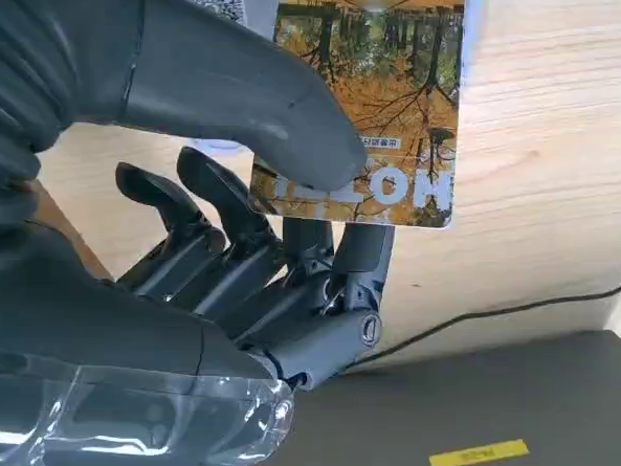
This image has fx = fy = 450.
What depth would a depth sensor at the camera report for pixel [601, 296]? -> 14.0 inches
Need the closer of pixel [547, 183] and pixel [363, 420] to the camera. -> Pixel [547, 183]
Which is at a greater distance from the camera, pixel [424, 320] or pixel [510, 131]? -> Pixel [424, 320]
So how far is pixel [547, 183] from pixel [363, 420]? -> 9.4 inches
Depth of pixel [530, 399] from the viewer? -> 14.3 inches
